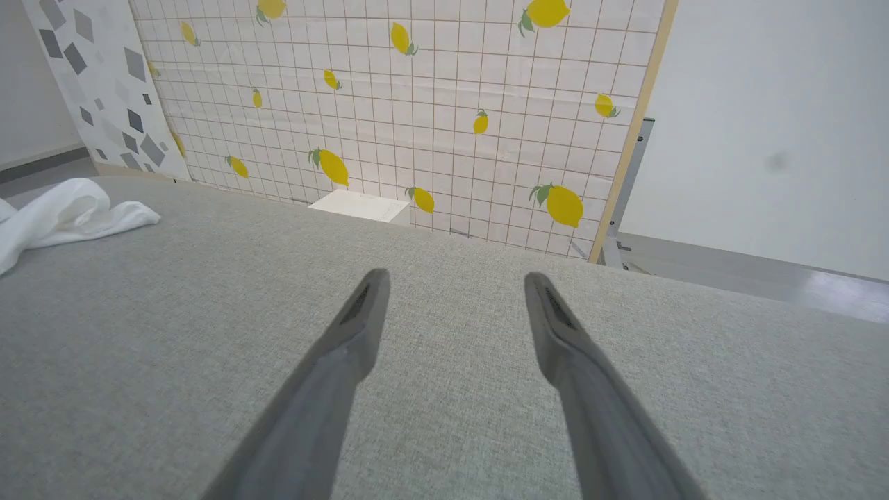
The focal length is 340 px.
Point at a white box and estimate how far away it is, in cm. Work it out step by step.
Location: (360, 205)
Endpoints: (321, 198), (408, 213)
Apparent span = sqrt((408 - 321)**2 + (213 - 198)**2) = 88 px
Actual span ~ 23.5 cm
Distance = focal length * actual span / apparent span = 340 * 23.5 / 88 = 90.8 cm
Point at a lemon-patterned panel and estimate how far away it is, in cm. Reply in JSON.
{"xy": [417, 104], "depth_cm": 74.6}
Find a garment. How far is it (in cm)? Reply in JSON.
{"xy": [63, 211], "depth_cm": 25.7}
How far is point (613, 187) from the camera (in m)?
0.69
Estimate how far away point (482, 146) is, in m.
0.74
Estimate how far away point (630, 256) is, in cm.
93.1
